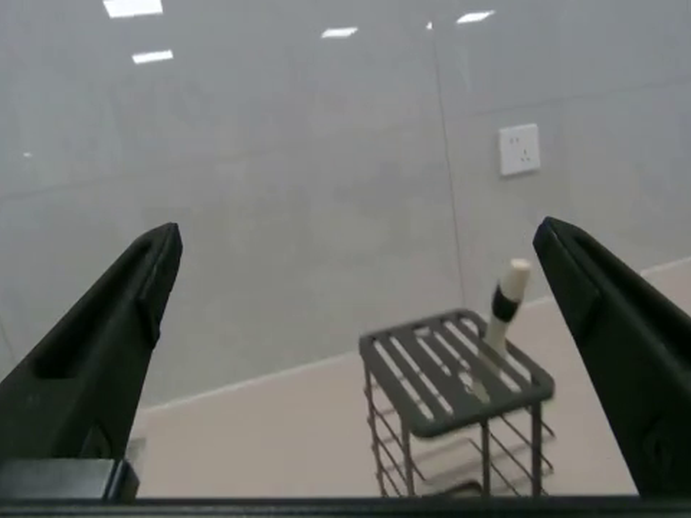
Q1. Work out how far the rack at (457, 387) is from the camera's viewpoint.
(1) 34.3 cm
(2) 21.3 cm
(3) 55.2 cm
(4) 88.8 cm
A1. 1

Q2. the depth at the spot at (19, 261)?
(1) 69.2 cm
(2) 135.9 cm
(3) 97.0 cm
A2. 1

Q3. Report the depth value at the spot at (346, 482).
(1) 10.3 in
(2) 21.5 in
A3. 2

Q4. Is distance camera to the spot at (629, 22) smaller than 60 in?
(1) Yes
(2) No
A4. 1

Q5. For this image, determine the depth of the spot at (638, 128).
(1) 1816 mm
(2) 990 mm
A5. 2

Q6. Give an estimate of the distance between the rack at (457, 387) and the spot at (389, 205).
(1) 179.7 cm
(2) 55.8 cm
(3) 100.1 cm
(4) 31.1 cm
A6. 2

